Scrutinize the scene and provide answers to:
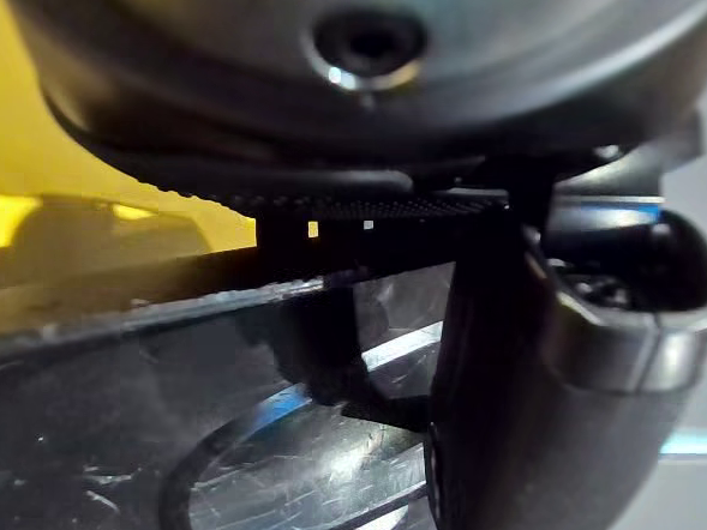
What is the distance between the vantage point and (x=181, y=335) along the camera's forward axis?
0.243ft

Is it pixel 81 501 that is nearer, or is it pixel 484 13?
pixel 484 13

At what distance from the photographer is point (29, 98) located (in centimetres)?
13.8

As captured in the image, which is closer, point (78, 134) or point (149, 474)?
point (78, 134)

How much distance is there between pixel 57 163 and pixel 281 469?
0.487 feet

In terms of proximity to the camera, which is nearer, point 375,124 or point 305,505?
point 375,124

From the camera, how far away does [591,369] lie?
0.047 metres

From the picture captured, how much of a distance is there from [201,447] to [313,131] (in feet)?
0.259

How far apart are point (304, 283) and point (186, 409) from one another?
0.130 ft

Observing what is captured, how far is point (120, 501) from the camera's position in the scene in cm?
8.3

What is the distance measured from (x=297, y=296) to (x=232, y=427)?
3.8 cm

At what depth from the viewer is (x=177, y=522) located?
9.1 centimetres

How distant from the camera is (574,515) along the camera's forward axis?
0.060 metres

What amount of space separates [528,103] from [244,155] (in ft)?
0.130

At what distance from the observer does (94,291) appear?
0.076 metres

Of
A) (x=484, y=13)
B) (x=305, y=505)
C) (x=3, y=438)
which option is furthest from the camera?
(x=305, y=505)

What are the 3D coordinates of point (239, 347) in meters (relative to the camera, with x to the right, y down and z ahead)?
(-0.025, 0.018, 0.080)

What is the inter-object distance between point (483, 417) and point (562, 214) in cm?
3.9

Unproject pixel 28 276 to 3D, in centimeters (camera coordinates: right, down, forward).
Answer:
(-13.3, 0.5, 15.0)

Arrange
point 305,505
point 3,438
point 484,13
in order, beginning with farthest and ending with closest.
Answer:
point 305,505
point 3,438
point 484,13

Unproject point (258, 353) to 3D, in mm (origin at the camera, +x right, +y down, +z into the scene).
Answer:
(-22, 20, 82)

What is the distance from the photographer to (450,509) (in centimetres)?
7.8

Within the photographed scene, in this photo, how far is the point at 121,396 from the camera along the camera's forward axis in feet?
0.246
